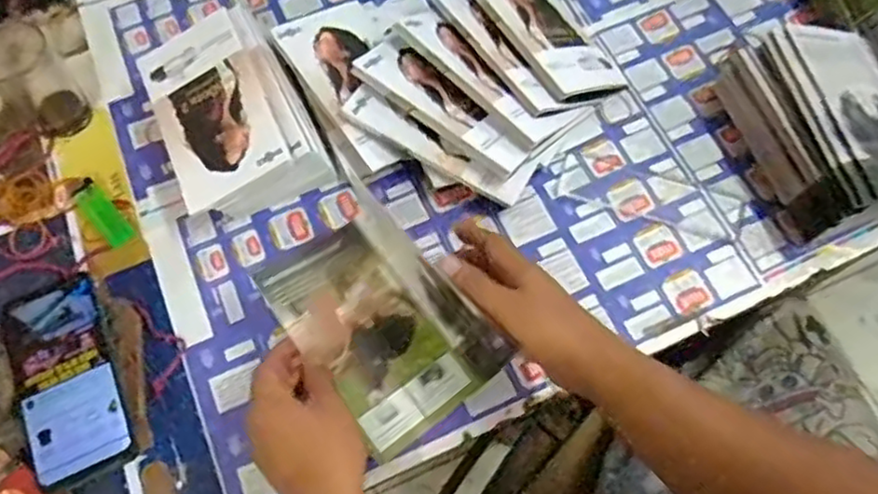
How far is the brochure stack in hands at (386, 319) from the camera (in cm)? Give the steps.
Edges: (297, 248), (452, 412)
Physical size ≈ 18.1 cm
Size in the image = √((452 - 297)² + (412 - 248)²) = 226 px
Focal length ≈ 670 px
Depth = focal length × physical size / size in the image = 670 × 18.1 / 226 = 53.7 cm
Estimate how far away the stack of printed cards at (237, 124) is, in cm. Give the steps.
Edges: (196, 23), (267, 207)
Physical size ≈ 18.3 cm
Size in the image = √((267 - 196)² + (207 - 23)²) = 197 px
Depth = focal length × physical size / size in the image = 670 × 18.3 / 197 = 62.2 cm
